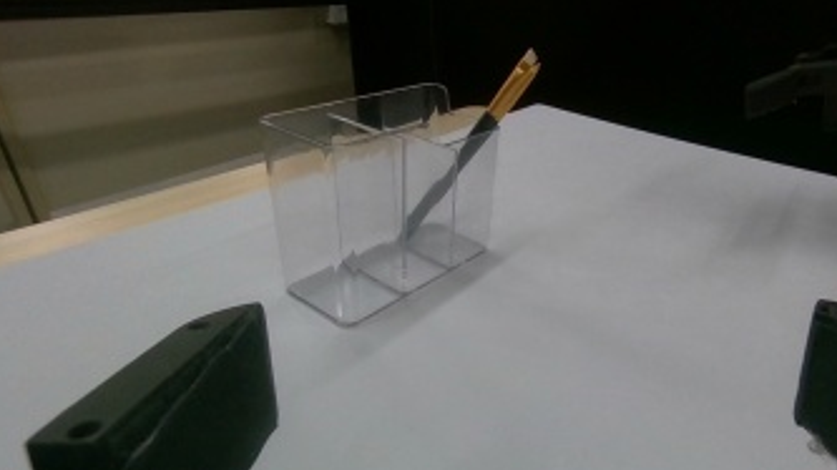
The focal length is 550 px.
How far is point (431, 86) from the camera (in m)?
0.342
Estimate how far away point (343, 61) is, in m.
1.778
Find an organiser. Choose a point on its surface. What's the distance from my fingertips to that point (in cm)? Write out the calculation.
Where the fingertips would meet: pixel (527, 322), depth ≈ 11.4 cm
Organiser: pixel (380, 199), depth ≈ 27.2 cm
Forward = object depth - fingertip depth = 27.2 - 11.4 = 15.8 cm
Right of the fingertips ≈ -5.9 cm
Down from the fingertips ≈ -5.1 cm
Total distance = √(forward² + right² + down²) = √(15.8² + (-5.9)² + (-5.1)²) = 17.6 cm
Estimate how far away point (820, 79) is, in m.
0.378
